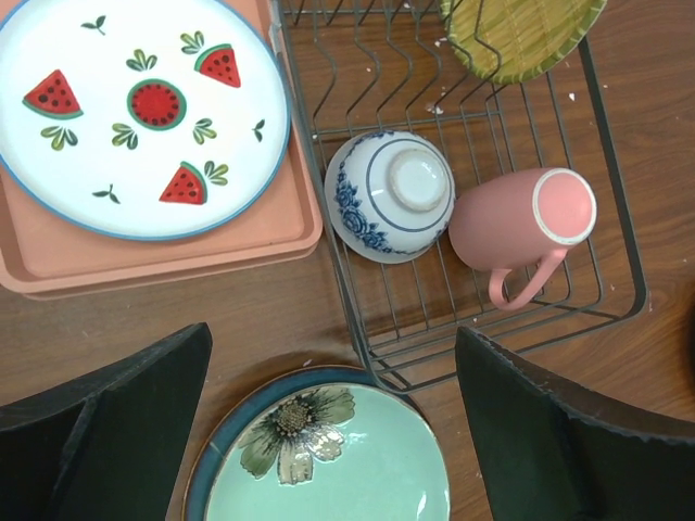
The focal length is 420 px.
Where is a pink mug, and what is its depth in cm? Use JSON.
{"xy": [525, 217], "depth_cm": 30.9}
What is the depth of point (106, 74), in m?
0.312
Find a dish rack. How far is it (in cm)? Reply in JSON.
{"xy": [373, 65], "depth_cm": 41.2}
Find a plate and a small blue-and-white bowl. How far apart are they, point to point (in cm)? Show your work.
Plate: at (319, 445), depth ≈ 34.5 cm
Small blue-and-white bowl: at (389, 179), depth ≈ 31.8 cm
Offset in the image plane ≈ 21.9 cm
Depth offset = 34.5 − 31.8 = 2.7 cm
Total distance = √(offset in the image plane² + depth offset²) = √(21.9² + 2.7²) = 22.1 cm
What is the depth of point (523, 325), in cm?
44.4
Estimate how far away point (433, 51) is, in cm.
43.5
